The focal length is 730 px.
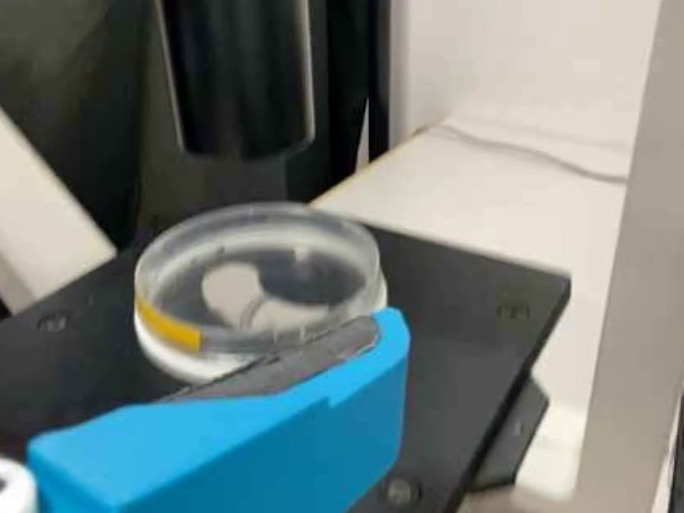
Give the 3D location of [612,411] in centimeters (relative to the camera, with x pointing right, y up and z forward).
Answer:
(8.2, -4.7, 22.0)

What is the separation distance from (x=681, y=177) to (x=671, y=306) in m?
0.04

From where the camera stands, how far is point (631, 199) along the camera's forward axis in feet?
0.61

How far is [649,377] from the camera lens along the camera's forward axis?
20.8 cm

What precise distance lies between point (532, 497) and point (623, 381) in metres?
0.06

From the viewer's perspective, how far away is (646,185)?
0.18m

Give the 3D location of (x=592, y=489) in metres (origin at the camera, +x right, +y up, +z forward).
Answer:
(0.082, -0.076, 0.237)

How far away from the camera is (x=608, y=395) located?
21.8cm

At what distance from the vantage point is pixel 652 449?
0.713 feet

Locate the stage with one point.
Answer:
(456,309)

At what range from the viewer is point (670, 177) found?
0.18 metres

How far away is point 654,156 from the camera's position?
0.18 meters

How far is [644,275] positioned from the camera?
19.4 cm
